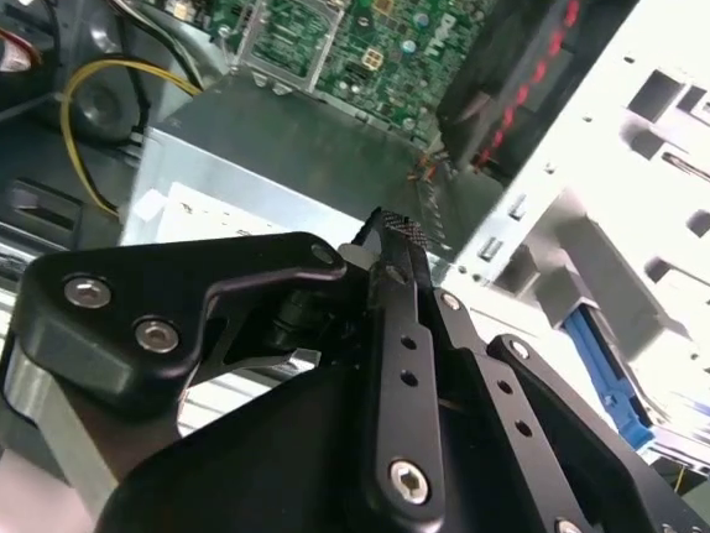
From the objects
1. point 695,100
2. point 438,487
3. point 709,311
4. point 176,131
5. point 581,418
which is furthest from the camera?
point 709,311

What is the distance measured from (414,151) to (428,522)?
296 mm

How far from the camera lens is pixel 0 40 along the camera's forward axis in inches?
10.25

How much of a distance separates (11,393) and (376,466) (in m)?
0.059

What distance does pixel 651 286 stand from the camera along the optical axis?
15.73 inches

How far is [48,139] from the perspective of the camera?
0.317 m

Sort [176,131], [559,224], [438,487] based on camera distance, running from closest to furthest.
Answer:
[438,487] < [176,131] < [559,224]

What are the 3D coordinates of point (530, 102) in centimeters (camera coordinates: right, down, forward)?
(6.6, -6.2, 18.3)

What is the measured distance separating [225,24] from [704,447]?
1.279 ft

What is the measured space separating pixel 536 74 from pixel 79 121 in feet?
1.041

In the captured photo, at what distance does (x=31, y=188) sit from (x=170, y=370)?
20.5 cm

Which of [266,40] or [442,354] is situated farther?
[266,40]

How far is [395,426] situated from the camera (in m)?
0.074

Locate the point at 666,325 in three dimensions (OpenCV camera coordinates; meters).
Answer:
(0.167, 0.032, 0.259)

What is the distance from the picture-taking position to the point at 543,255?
1.291ft

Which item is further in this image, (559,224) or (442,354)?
(559,224)

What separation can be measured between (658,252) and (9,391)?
427mm

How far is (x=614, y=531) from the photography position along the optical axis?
88 mm

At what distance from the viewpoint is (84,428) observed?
2.60 inches

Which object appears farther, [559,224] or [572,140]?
[559,224]

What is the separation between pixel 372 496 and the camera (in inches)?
2.43

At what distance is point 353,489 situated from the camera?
66mm

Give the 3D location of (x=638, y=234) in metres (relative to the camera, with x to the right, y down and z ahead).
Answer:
(0.221, -0.025, 0.377)
